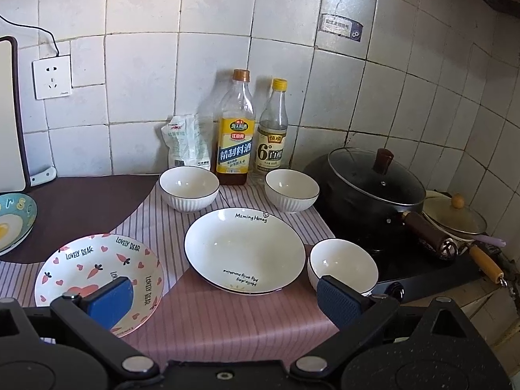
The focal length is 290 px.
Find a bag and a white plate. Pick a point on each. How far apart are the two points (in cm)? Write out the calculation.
Bag: at (187, 141), depth ≈ 63.3 cm
White plate: at (244, 249), depth ≈ 51.1 cm
Offset in the image plane ≈ 25.3 cm
Depth offset = 63.3 - 51.1 = 12.2 cm
Total distance = sqrt(offset in the image plane^2 + depth offset^2) = sqrt(25.3^2 + 12.2^2) = 28.1 cm
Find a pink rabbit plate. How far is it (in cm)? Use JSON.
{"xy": [92, 271], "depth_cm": 42.6}
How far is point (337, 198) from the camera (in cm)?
59.2
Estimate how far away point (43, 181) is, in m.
0.594
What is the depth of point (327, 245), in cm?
46.8
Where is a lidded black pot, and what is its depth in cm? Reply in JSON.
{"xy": [375, 186], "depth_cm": 54.3}
